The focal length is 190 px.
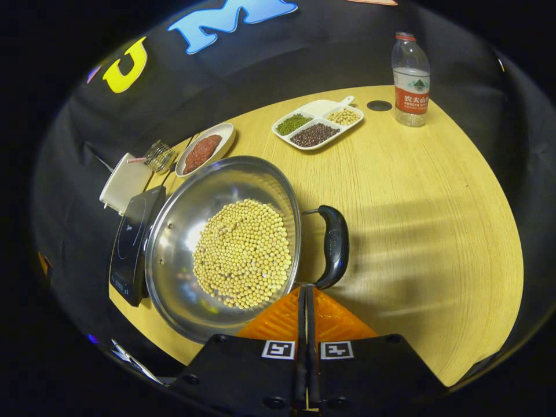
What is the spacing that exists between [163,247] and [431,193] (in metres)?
0.425

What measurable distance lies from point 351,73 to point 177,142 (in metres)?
0.715

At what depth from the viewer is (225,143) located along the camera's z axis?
0.397 m

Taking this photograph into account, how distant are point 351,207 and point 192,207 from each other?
261 mm

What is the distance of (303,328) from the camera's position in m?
0.079

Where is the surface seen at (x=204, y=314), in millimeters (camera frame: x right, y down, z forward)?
(-109, 162, 203)

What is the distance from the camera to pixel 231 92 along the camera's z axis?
1.563 feet

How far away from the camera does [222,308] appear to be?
21.3cm

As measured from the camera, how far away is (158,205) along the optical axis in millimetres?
394

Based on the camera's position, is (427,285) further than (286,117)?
No

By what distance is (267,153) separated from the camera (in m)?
0.353

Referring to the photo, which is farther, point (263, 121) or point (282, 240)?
point (263, 121)

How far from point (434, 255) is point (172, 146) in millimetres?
940

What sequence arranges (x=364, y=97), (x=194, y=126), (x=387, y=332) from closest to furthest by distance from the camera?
(x=387, y=332) → (x=364, y=97) → (x=194, y=126)

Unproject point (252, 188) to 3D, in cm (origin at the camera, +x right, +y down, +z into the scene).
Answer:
(-3.8, -3.4, 27.4)

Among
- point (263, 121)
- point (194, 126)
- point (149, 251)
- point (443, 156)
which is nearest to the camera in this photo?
point (443, 156)

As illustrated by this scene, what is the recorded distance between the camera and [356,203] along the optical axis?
0.219 meters

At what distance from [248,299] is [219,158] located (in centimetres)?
34.1

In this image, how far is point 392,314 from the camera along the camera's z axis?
0.134 meters

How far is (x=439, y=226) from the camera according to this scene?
6.06 inches

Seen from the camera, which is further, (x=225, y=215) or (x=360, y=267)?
(x=225, y=215)

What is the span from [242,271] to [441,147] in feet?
1.213

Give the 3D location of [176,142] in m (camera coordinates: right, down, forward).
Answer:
(-0.456, -0.324, 0.681)
